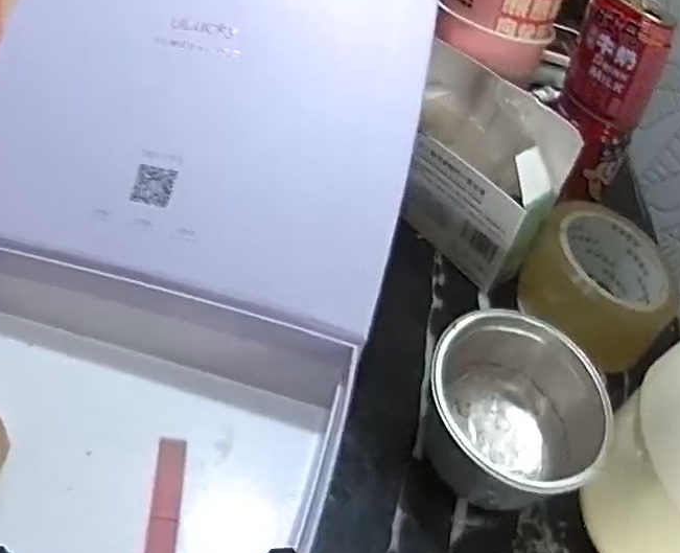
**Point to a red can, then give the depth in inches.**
column 616, row 77, 15.6 inches

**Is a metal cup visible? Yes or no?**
yes

